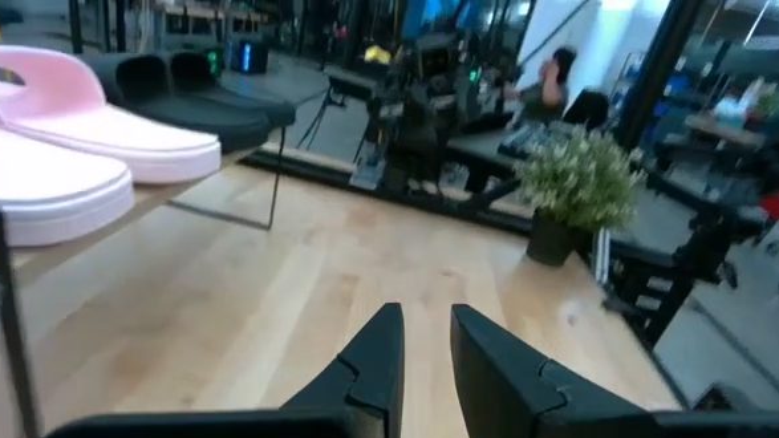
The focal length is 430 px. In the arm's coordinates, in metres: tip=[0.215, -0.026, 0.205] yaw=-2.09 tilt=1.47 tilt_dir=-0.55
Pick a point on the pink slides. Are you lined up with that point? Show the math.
Pink slides: pixel (59, 133)
Going straight down, the gripper lands: below the image
Offset right in the image ≈ -0.224 m
Offset up in the image ≈ 0.196 m
Image right, in the arm's axes = (cos(yaw), sin(yaw)) = (cos(-2.09), sin(-2.09)) = (-0.496, -0.868)
Image up, in the arm's axes = (-sin(yaw), cos(yaw)) = (0.868, -0.496)
Move = offset right · image right + offset up · image up = -0.224 · (-0.496, -0.868) + 0.196 · (0.868, -0.496) = (0.281, 0.097) m
New position = tip + move = (0.215, -0.026) + (0.281, 0.097) = (0.496, 0.071) m
Length of the move = √(0.281² + 0.097²) = 0.297 m
Lined up (within 0.02 m)? 0.297 ≥ 0.02, so no
